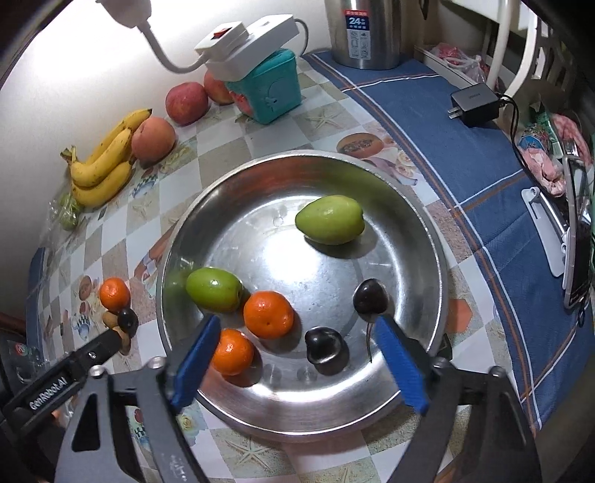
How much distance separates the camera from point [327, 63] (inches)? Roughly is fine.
approx. 12 inches
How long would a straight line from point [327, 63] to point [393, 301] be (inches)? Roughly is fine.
approx. 16 inches
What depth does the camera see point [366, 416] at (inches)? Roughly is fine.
approx. 5 inches
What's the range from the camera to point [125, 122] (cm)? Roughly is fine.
approx. 25 centimetres
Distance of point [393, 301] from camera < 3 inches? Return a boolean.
false
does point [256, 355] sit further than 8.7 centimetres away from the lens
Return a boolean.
true
